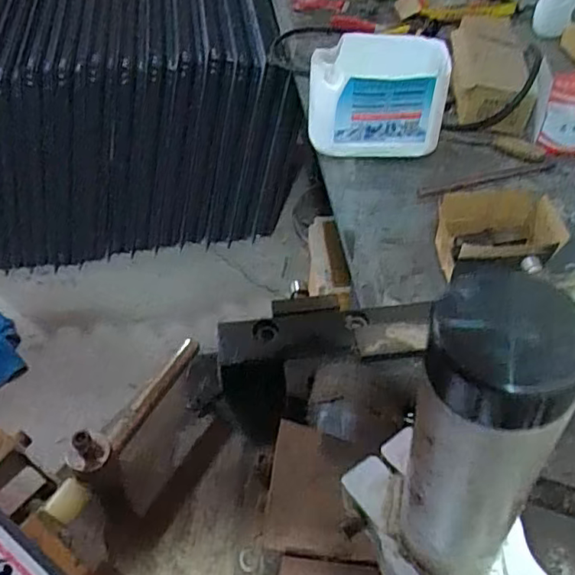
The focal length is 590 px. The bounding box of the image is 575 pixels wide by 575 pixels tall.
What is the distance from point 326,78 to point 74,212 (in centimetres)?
109.7

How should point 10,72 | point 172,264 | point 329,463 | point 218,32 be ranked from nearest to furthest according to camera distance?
point 329,463 → point 10,72 → point 218,32 → point 172,264

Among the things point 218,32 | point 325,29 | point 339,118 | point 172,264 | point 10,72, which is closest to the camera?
point 339,118

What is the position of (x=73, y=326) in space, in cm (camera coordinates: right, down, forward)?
(-61.5, 11.1, 170.5)

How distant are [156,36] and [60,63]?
25.2 cm

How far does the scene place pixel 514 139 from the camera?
94.3 cm

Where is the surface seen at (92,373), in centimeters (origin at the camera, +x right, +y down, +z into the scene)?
(-53.9, 23.8, 164.6)

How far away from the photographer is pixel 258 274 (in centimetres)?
180.8

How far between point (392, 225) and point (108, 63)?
1047 millimetres

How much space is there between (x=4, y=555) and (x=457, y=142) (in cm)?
84.4

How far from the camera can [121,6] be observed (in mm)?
1553

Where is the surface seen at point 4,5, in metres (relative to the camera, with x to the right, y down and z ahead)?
(-0.746, -0.744, 1.568)

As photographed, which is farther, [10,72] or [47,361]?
[47,361]

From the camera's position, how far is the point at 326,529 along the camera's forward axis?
348mm

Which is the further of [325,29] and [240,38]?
[240,38]

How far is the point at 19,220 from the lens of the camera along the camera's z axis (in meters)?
1.76

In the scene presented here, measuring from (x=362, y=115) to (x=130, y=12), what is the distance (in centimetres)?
97.7

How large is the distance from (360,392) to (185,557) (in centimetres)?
17.3

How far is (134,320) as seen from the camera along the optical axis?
1721mm

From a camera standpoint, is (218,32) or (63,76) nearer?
(63,76)

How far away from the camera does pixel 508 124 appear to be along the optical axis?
0.95m

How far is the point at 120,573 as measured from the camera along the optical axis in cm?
42.0

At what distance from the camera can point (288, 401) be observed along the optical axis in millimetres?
471
